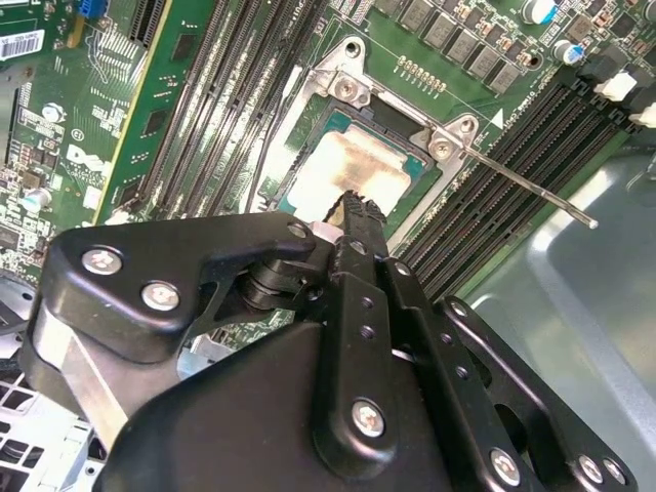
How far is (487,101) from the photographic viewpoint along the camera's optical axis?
16.1 centimetres

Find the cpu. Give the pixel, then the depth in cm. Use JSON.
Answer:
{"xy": [361, 169], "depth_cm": 17.0}

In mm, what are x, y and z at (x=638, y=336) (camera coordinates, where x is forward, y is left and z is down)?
(136, -106, 31)

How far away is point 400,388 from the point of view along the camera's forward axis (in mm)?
82

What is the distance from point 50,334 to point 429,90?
14.7cm

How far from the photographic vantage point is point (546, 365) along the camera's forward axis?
0.526 ft

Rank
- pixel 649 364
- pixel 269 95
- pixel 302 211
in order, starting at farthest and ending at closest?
1. pixel 302 211
2. pixel 269 95
3. pixel 649 364

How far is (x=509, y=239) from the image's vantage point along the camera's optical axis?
0.638 feet

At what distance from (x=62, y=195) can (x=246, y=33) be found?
11.5 cm

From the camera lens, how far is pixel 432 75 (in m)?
0.16

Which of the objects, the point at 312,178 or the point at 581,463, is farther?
the point at 312,178

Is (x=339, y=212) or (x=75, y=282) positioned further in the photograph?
(x=339, y=212)

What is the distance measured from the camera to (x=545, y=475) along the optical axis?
8.4 centimetres

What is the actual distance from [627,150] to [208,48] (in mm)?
174

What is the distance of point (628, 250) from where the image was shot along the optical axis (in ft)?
0.50

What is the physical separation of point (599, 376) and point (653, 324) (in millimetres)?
25

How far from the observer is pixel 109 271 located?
0.07 metres

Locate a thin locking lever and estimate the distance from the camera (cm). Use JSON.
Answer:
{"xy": [523, 185], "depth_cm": 17.7}

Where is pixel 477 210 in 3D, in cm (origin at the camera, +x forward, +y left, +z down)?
(18.3, -6.8, -1.5)
